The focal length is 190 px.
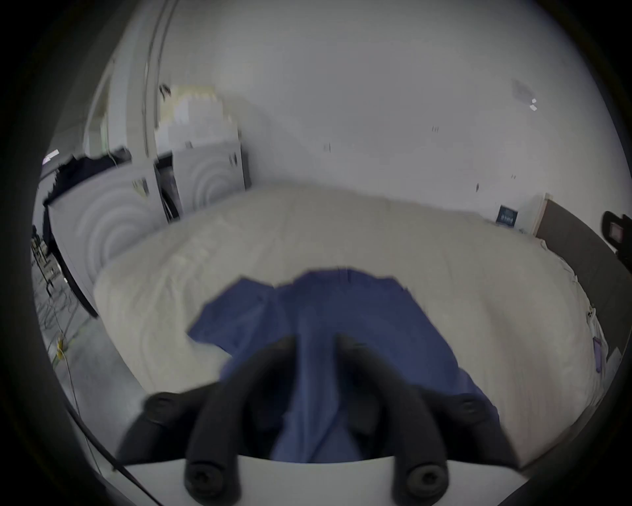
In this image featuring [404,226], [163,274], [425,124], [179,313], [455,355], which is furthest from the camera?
[425,124]

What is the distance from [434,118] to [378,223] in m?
0.788

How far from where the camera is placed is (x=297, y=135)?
105.7 cm

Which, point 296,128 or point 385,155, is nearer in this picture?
point 385,155

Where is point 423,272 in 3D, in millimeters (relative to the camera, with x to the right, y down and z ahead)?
(268, 47, 416)

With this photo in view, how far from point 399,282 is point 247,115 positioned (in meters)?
1.451

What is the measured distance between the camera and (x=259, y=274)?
407 millimetres

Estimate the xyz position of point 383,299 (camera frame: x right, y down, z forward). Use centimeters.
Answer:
(12.6, 8.7, 32.9)

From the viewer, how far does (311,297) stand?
33.8 cm

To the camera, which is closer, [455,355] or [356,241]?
[455,355]

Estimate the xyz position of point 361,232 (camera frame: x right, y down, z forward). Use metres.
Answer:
(0.143, -0.068, 0.582)

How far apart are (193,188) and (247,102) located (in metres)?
0.785

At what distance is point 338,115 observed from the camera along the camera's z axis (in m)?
0.911

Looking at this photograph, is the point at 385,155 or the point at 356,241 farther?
the point at 385,155

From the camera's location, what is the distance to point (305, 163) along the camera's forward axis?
1140 millimetres

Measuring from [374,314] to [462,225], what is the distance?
0.745m

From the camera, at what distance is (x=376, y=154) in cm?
96.6

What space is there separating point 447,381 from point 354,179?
1118mm

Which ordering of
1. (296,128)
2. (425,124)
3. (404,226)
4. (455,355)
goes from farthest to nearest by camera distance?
1. (296,128)
2. (425,124)
3. (404,226)
4. (455,355)

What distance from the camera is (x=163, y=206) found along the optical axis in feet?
2.223

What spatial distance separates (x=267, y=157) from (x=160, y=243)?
98.1 centimetres

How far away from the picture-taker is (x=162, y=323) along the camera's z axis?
0.864ft

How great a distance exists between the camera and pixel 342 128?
95.0 centimetres
